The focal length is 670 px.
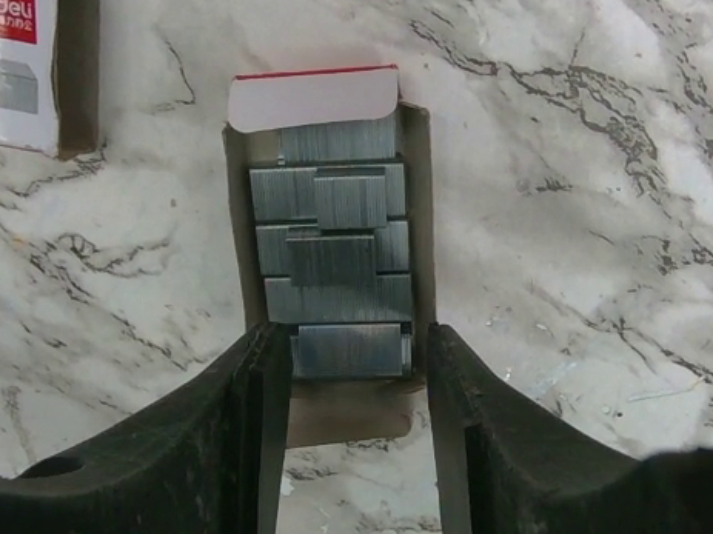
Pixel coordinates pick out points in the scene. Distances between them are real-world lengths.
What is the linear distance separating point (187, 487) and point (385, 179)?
0.083 m

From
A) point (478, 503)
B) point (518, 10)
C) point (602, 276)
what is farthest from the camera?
point (602, 276)

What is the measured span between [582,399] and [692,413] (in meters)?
0.030

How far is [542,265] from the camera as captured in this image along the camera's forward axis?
16.0 cm

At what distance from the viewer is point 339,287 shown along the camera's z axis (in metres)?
0.152

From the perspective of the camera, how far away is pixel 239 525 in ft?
0.325

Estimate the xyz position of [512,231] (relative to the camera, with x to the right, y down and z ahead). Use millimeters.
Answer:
(37, -8, 157)

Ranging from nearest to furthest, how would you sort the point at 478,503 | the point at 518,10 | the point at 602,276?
the point at 478,503 → the point at 518,10 → the point at 602,276

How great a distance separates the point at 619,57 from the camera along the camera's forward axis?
140mm

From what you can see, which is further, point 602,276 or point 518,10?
point 602,276

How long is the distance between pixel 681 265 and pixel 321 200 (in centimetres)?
8.8

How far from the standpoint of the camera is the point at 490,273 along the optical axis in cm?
16.1

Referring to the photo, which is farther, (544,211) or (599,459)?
(544,211)

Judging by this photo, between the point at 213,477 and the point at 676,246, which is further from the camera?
the point at 676,246

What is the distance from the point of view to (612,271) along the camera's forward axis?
15.9cm

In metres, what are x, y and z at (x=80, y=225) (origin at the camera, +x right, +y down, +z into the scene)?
(-0.066, -0.010, 0.162)

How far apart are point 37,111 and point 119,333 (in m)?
0.062

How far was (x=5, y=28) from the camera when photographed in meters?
0.130

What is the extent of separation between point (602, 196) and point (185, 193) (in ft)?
0.318

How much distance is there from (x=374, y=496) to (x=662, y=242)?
104 millimetres

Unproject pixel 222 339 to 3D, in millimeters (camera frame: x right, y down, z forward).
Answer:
(-34, 18, 173)

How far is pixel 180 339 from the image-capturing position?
0.569ft

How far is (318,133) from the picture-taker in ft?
0.459
